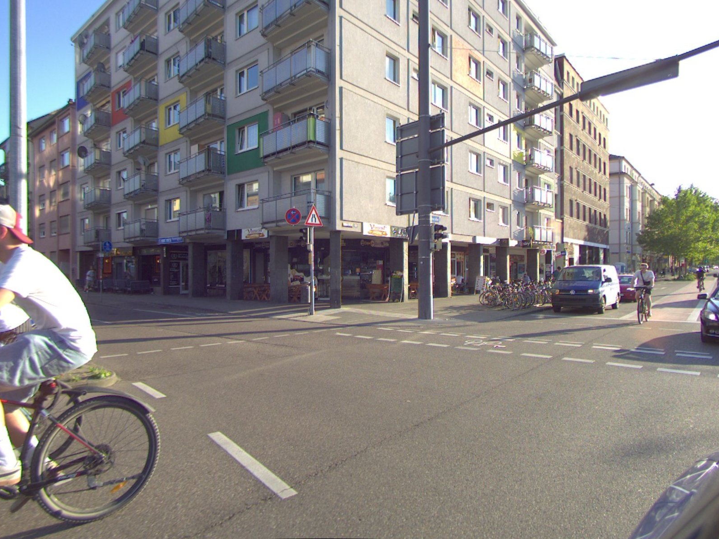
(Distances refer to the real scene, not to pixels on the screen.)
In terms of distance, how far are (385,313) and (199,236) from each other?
13.0 m

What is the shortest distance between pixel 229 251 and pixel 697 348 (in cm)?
1898

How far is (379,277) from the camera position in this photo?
24397mm

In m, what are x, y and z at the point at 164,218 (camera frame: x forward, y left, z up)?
(26.68, 12.05, 3.02)

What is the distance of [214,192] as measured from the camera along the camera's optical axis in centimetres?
2451

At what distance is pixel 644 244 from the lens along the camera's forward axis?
218ft

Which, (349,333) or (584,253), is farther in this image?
(584,253)

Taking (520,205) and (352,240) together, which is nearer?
(352,240)

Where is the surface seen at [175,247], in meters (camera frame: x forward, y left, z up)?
(28.16, 11.94, 1.37)

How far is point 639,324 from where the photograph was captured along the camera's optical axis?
1368cm

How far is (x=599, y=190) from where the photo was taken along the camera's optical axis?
2097 inches

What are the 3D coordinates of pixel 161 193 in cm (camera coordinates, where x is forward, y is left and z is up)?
(2691, 1233, 457)

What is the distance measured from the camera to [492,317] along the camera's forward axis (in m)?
15.9

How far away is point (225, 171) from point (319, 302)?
8392 millimetres

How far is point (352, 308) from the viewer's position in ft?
58.1

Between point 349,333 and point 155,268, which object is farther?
point 155,268

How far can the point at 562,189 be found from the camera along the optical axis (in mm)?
42412

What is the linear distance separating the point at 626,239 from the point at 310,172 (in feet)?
209

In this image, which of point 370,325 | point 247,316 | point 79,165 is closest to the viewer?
point 370,325

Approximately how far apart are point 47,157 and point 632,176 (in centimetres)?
7835

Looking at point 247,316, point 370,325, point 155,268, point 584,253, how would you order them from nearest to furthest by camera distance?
point 370,325 → point 247,316 → point 155,268 → point 584,253

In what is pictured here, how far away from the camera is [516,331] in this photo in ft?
39.5

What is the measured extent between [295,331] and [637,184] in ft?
252
